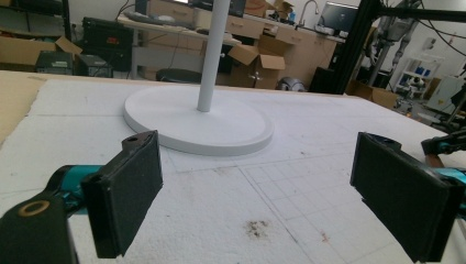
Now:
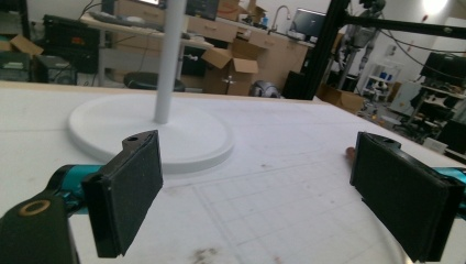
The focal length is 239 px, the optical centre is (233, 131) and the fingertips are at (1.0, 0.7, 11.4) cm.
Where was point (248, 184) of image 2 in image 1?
[290, 168]
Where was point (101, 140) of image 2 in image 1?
[154, 125]
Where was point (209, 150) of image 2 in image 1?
[250, 136]
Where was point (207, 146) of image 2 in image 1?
[248, 133]
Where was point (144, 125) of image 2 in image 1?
[189, 113]
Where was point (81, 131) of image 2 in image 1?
[136, 117]
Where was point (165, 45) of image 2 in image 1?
[210, 39]
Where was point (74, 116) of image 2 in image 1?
[128, 103]
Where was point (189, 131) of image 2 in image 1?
[230, 119]
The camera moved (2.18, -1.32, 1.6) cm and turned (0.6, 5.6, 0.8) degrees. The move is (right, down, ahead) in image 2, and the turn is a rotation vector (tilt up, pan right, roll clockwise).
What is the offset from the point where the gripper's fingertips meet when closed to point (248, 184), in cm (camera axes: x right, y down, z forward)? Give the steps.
Same point in image 1: (290, 168)
Lens distortion: small
Corrected for the turn = (290, 168) rotated by (-0.6, -5.6, -0.8) degrees = (266, 169)
Disparity in x = 266 - 248 = 18 px
Pixels from centre = 266 - 233 = 33 px
Depth = (focal length × move right - pixels from centre × move ahead) / disparity = (239 × 2.18 - 33 × 1.6) / 18 = (521.02 - 52.8) / 18 = 468.22 / 18 = 26.0 cm
Right of the camera = (x - centre x) × depth / focal length = (248 - 233) × 26.0 / 239 = 1.6 cm
Down from the camera = (y - centre y) × depth / focal length = (184 - 131) × 26.0 / 239 = 5.8 cm
Offset = (right, down, depth) - fingertips = (1.6, 5.8, 26.0) - (1.0, 0.7, 11.4) = (0.6, 5.1, 14.6) cm
Is that point where the fingertips would close? no
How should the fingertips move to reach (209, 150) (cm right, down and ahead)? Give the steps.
Same point in image 1: (250, 136)
Lens distortion: small
Corrected for the turn = (250, 136) rotated by (-0.6, -5.6, -0.8) degrees = (227, 138)
Disparity in x = 227 - 209 = 18 px
Pixels from centre = 227 - 233 = -6 px
Depth = (focal length × move right - pixels from centre × move ahead) / disparity = (239 × 2.18 - (-6) × 1.6) / 18 = (521.02 - (-9.6)) / 18 = 530.62 / 18 = 29.5 cm
Right of the camera ≈ -2.9 cm
Down from the camera ≈ 2.2 cm
Offset = (right, down, depth) - fingertips = (-2.9, 2.2, 29.5) - (1.0, 0.7, 11.4) = (-3.9, 1.5, 18.1) cm
Is that point where the fingertips would close? no
